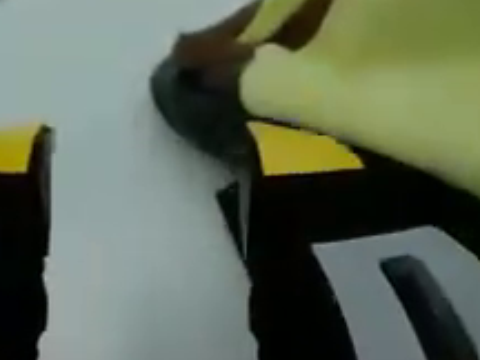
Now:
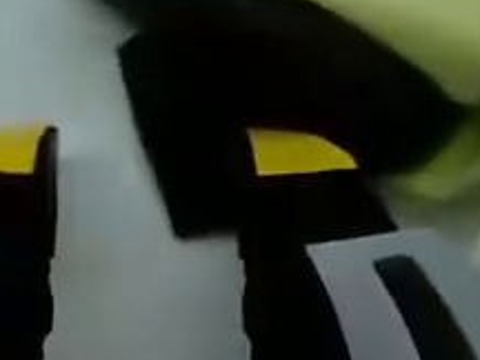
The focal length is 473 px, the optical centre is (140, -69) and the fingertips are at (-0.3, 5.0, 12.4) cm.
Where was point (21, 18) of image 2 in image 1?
[121, 167]
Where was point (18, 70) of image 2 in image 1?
[123, 213]
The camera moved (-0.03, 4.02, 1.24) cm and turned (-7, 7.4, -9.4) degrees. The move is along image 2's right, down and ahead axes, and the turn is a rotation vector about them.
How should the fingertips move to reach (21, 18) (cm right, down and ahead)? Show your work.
Match in image 1: (121, 167)
Lens distortion: too large to triangulate
Depth by eye ≈ 17.5 cm
Right of the camera ≈ -4.6 cm
Down from the camera ≈ 3.3 cm
Offset = (right, down, depth) - fingertips = (-4.6, 3.3, 17.5) - (-0.3, 5.0, 12.4) = (-4.3, -1.7, 5.1) cm
Between the fingers? no
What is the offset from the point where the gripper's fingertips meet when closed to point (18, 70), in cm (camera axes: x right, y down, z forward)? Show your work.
Match in image 1: (123, 213)
Lens distortion: too large to triangulate
Depth by eye ≈ 15.7 cm
Right of the camera ≈ -4.3 cm
Down from the camera ≈ 4.9 cm
Offset = (right, down, depth) - fingertips = (-4.3, 4.9, 15.7) - (-0.3, 5.0, 12.4) = (-4.0, -0.1, 3.3) cm
Between the fingers? no
